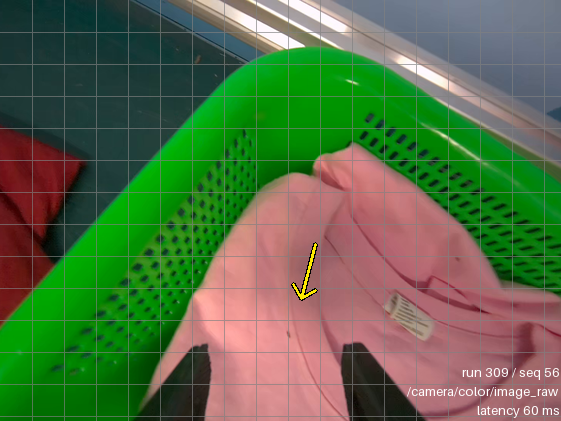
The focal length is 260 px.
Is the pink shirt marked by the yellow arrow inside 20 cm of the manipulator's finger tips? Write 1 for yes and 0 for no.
1

